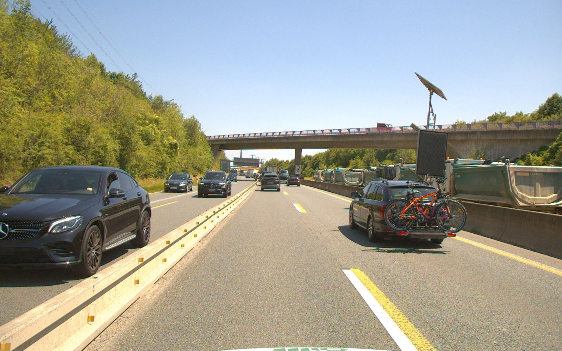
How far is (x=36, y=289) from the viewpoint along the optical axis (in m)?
6.17

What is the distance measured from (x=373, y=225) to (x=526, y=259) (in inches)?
135

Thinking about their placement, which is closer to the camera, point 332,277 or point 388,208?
point 332,277

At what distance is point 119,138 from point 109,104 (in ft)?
27.3

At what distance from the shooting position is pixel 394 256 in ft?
30.1

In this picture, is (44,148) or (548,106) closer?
(44,148)

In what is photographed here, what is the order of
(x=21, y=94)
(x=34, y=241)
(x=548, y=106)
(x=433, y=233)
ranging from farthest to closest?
(x=548, y=106) → (x=21, y=94) → (x=433, y=233) → (x=34, y=241)

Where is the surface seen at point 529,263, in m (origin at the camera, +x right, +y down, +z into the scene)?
(4.45, 1.59, 8.60)

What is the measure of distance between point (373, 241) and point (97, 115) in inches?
1319

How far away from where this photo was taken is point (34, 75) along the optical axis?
31546 millimetres

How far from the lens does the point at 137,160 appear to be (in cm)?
4436

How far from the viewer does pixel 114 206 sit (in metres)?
7.94

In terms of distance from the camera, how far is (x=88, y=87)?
4304 cm

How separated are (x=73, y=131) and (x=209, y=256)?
26.0m

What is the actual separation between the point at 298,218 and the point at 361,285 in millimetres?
10066

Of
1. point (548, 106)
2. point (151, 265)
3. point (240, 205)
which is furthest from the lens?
point (548, 106)

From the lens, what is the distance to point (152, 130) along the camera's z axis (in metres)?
53.3

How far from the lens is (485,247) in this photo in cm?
1055

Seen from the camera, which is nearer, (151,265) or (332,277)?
(151,265)

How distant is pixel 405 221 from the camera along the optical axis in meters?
9.63

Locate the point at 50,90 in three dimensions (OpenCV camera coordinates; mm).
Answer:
(-17788, -5936, 35713)

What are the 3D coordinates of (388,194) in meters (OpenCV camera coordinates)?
(2.11, 0.44, 9.71)

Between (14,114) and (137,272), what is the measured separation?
23138mm
